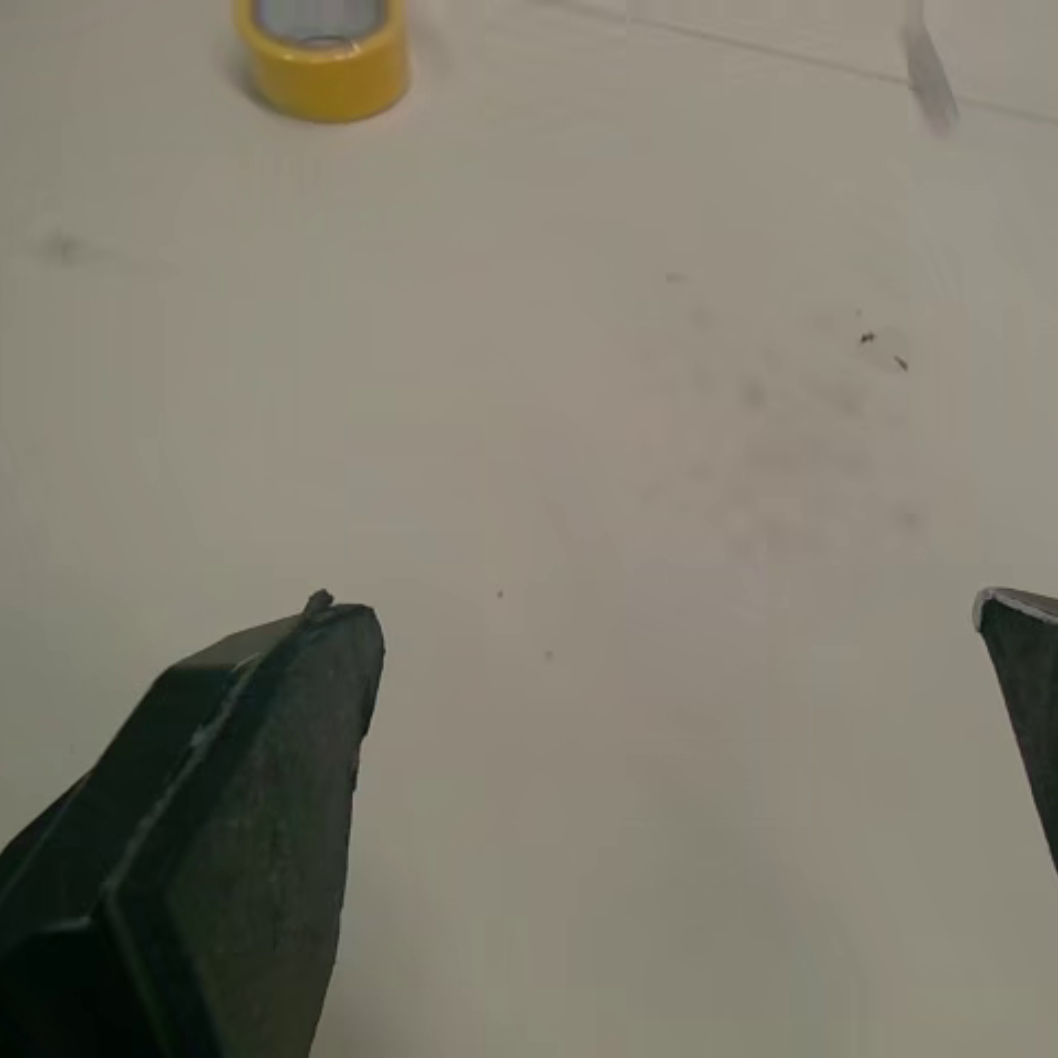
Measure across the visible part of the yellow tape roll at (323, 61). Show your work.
Real size ≈ 4.3 cm
Edge pixels: (250, 61), (408, 61)
Apparent size = 408 - 250 = 158 px
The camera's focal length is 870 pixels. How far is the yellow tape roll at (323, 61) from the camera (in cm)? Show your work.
Distance = focal length · real size / apparent size = 870 · 4.3 / 158 = 23.7 cm
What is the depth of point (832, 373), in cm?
23.0
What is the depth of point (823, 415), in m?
0.22
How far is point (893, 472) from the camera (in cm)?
21.7
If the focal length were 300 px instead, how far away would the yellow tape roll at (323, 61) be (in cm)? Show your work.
Distance = focal length · real size / apparent size = 300 · 4.3 / 158 = 8.2 cm
